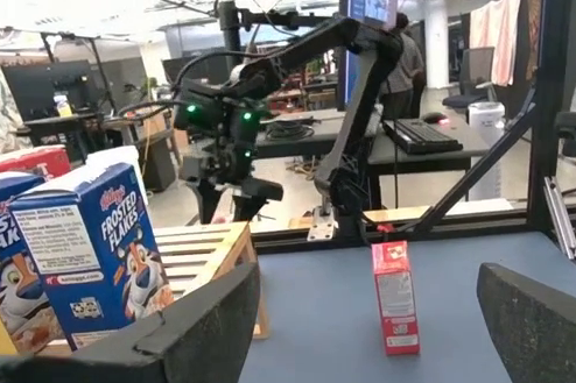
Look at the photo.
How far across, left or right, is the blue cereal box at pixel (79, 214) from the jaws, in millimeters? Left 155 millimeters.
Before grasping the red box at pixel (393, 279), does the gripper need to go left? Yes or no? No.
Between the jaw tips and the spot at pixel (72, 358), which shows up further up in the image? The jaw tips.
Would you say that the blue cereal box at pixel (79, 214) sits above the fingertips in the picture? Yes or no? Yes.
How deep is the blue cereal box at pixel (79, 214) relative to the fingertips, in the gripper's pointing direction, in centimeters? About 10.2 centimeters.
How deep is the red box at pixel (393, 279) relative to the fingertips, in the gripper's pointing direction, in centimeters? About 26.6 centimeters.
